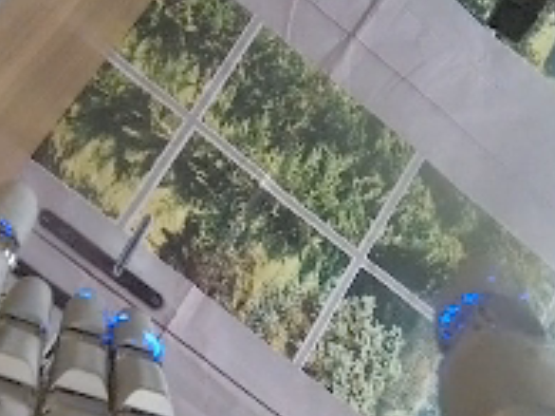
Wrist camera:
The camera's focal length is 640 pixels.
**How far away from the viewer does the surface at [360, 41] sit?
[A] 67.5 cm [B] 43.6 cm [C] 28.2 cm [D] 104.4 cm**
[A] 67.5 cm

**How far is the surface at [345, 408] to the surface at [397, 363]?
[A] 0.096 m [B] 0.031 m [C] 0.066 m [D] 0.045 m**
[C] 0.066 m

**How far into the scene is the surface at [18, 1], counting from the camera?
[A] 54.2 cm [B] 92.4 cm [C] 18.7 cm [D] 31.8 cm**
[D] 31.8 cm

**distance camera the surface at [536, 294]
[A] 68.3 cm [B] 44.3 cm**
[A] 68.3 cm

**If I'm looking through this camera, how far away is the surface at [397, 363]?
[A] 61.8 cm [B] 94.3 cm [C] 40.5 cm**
[A] 61.8 cm

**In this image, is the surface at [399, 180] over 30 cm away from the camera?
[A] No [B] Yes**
[B] Yes

